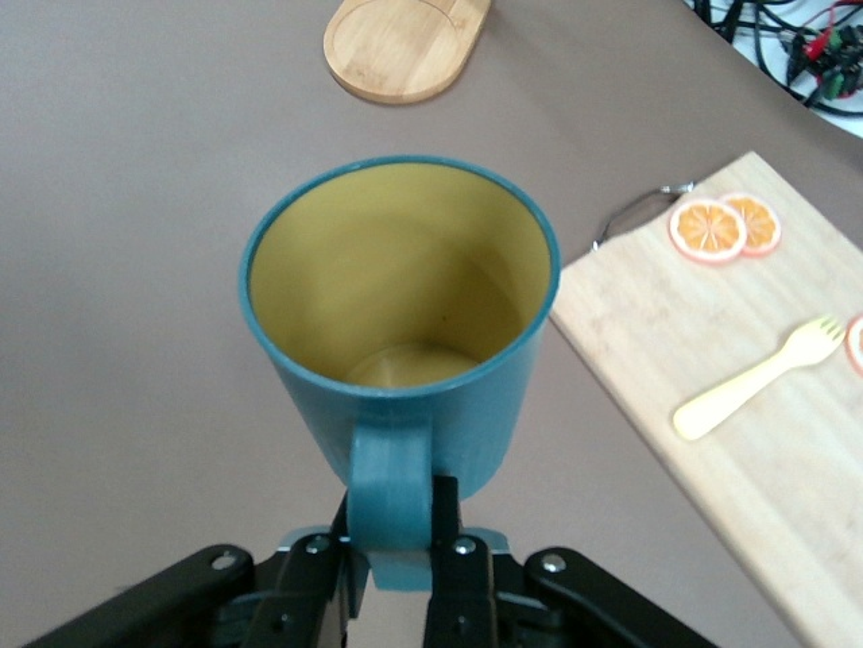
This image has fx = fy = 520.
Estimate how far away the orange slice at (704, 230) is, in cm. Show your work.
Physical span ≈ 5.9 cm
Opposite edges: (669, 230), (745, 230)
Span in pixels = 745 − 669 = 76 px
Depth = focal length × physical span ÷ span in pixels = 520 × 5.9 ÷ 76 = 40.4 cm
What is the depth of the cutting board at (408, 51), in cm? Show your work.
Physical span ≈ 13.7 cm
Opposite edges: (325, 51), (469, 51)
Span in pixels = 469 − 325 = 144 px
Depth = focal length × physical span ÷ span in pixels = 520 × 13.7 ÷ 144 = 49.5 cm
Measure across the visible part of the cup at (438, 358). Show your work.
Physical span ≈ 10.0 cm
Opposite edges: (348, 165), (493, 475)
Span in pixels = √((493 − 348)² + (475 − 165)²) = 342 px
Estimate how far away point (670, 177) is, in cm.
45.7
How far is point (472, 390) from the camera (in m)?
0.110
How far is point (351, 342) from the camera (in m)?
0.192
